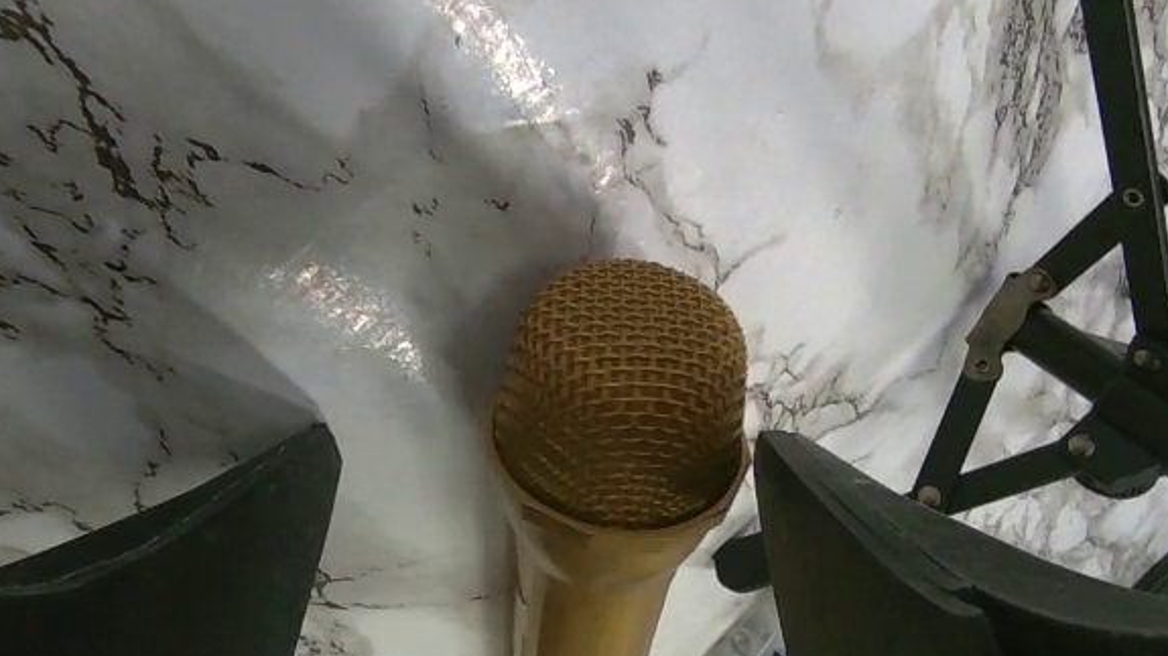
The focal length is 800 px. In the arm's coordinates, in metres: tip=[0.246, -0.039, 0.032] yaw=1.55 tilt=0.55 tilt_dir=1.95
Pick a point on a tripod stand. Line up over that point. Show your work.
Tripod stand: at (1154, 423)
Spot straight below the gripper: (550, 451)
Gap right in the image ~ 0.140 m
Gap up in the image ~ -0.025 m, after correcting for the viewing angle (in raw pixels, the point is above the landing spot)
Image right, in the arm's axes = (cos(yaw), sin(yaw)) = (cos(1.55), sin(1.55)) = (0.021, 1.000)
Image up, in the arm's axes = (-sin(yaw), cos(yaw)) = (-1.000, 0.021)
Move = gap right * image right + gap up * image up = 0.140 * (0.021, 1.000) + (-0.025) * (-1.000, 0.021) = (0.028, 0.139) m
Target = tip + move = (0.246, -0.039) + (0.028, 0.139) = (0.274, 0.100) m
Length of the move = sqrt(0.028**2 + 0.139**2) = 0.142 m
Lined up to begin with (within 0.02 m)? 0.142 >= 0.02, so no
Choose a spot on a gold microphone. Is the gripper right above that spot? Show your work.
Gold microphone: at (616, 437)
Spot straight below the gripper: (550, 451)
Gap right in the image ~ 0.005 m
Gap up in the image ~ 0.015 m
Image right, in the arm's axes = (cos(yaw), sin(yaw)) = (cos(1.55), sin(1.55)) = (0.021, 1.000)
Image up, in the arm's axes = (-sin(yaw), cos(yaw)) = (-1.000, 0.021)
Move = gap right * image right + gap up * image up = 0.005 * (0.021, 1.000) + 0.015 * (-1.000, 0.021) = (-0.015, 0.005) m
Target = tip + move = (0.246, -0.039) + (-0.015, 0.005) = (0.231, -0.034) m
Length of the move = sqrt((-0.015)**2 + 0.005**2) = 0.016 m
Lined up (within 0.02 m)? 0.016 < 0.02, so yes
